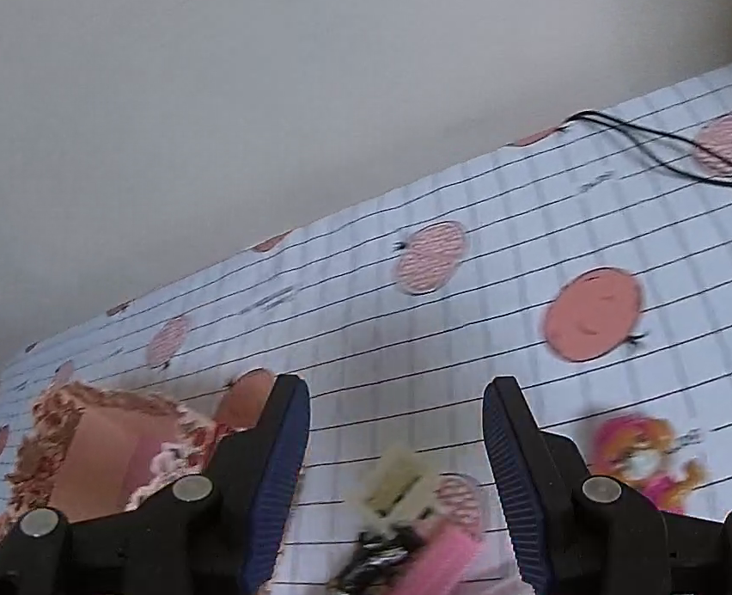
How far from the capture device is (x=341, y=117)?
0.464 metres

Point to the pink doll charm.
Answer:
(643, 461)

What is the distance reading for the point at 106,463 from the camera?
463mm

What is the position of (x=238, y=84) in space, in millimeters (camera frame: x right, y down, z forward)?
(-118, -190, 440)

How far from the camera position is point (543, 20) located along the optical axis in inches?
14.98

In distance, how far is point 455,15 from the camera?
38.5 cm

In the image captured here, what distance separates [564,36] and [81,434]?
22.75 inches

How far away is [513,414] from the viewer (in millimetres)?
103

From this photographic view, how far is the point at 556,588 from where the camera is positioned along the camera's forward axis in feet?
0.223

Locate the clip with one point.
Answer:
(399, 491)

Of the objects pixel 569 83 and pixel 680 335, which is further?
pixel 569 83

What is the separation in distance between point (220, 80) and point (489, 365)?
336 mm

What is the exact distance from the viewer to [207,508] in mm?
78

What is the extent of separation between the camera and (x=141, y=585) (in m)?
0.060

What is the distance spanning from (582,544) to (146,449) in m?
0.492

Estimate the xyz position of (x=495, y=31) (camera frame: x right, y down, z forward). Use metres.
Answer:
(0.109, -0.221, 0.393)

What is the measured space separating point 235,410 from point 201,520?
406 millimetres

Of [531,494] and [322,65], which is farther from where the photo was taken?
[322,65]

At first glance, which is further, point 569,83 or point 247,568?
point 569,83
